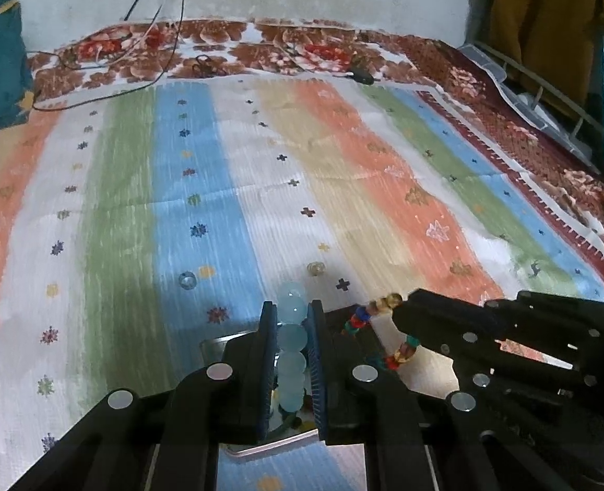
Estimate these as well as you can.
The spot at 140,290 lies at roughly 31 centimetres from the camera.
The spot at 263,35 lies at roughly 80 centimetres from the camera.
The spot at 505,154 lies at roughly 71 centimetres from the camera.
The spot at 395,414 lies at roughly 6 centimetres from the camera.
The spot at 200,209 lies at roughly 40 centimetres from the camera.
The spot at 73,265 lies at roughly 30 centimetres from the camera.
